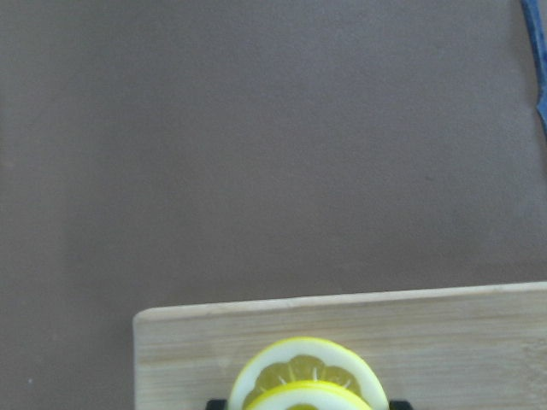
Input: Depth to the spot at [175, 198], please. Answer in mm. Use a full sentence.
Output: The depth of the spot at [175, 198] is 187 mm.
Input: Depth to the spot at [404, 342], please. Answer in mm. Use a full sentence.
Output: The depth of the spot at [404, 342] is 155 mm.
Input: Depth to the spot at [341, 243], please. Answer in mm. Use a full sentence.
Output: The depth of the spot at [341, 243] is 178 mm.
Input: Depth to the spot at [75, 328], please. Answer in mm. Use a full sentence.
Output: The depth of the spot at [75, 328] is 182 mm.
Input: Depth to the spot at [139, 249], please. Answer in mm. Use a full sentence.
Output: The depth of the spot at [139, 249] is 185 mm.
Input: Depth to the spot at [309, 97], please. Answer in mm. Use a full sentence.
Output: The depth of the spot at [309, 97] is 189 mm.
